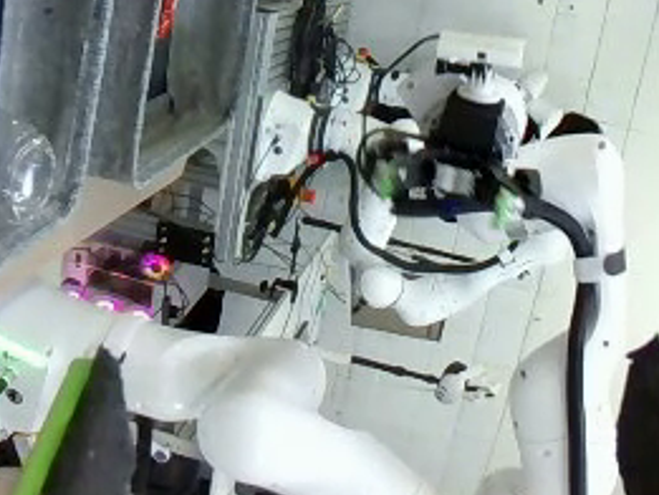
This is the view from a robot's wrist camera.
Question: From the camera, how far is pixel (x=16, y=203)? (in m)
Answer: 0.567

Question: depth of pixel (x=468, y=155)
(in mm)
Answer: 787

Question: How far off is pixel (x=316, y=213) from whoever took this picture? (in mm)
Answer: 2798

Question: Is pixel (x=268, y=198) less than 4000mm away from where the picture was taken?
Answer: Yes

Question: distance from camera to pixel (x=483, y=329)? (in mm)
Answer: 3869

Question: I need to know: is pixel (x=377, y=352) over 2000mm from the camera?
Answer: Yes

